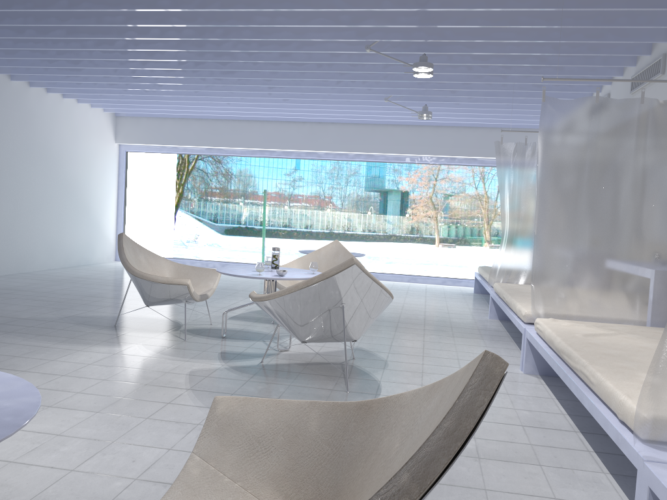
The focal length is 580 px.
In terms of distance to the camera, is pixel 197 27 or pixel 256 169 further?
pixel 256 169

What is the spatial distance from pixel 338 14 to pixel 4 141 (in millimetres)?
5008

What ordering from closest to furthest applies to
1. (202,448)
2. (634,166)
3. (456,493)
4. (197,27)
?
(202,448) < (456,493) < (634,166) < (197,27)

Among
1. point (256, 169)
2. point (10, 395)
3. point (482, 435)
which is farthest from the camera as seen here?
point (256, 169)

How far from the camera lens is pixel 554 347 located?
3.13 m

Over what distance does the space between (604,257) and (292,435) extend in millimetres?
3010

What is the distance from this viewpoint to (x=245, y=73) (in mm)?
6393

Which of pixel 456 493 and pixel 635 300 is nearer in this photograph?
pixel 456 493

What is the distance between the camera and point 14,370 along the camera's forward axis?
330 centimetres

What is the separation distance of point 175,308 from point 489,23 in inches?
148

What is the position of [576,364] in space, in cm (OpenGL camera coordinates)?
(113, -53, -268)

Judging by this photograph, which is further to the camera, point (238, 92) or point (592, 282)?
point (238, 92)

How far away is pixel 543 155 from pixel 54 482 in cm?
331

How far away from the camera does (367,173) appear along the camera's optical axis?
426 inches

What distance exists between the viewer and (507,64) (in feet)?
17.3

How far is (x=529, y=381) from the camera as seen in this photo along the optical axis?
12.1 feet

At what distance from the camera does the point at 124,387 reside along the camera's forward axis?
311 cm

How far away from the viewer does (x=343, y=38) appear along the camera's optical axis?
481 cm

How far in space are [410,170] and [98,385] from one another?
833 cm

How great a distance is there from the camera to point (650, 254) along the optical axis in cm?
378

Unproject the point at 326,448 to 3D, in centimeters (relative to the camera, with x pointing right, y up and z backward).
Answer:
(-2, -50, -145)

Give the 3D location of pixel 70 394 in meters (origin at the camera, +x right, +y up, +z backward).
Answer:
(-1.34, -0.74, -2.94)

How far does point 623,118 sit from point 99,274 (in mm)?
6737
